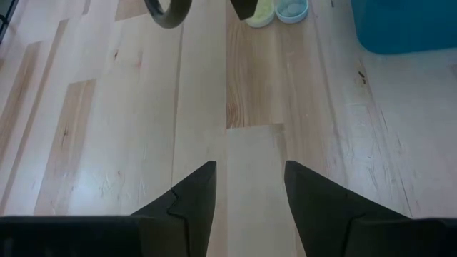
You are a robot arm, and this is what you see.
the yellow-green pill bottle at (260, 13) or the teal basket at (407, 26) closer to fingers
1: the yellow-green pill bottle
2: the teal basket
2
